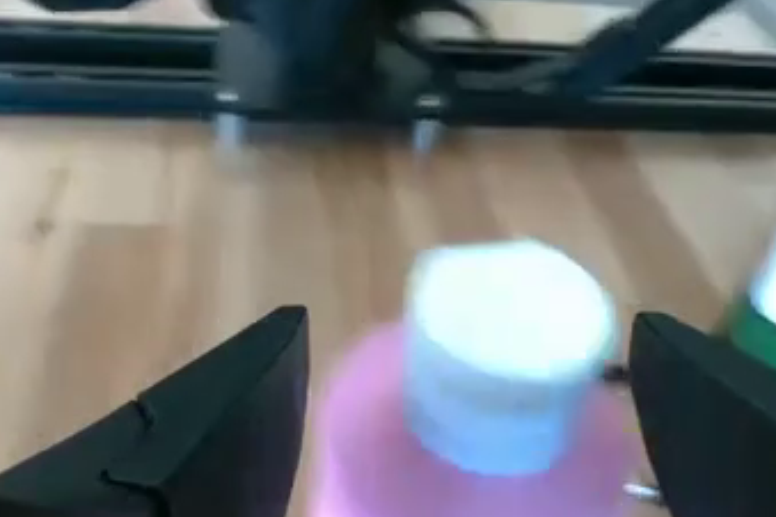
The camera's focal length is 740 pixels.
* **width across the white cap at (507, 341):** 27 mm
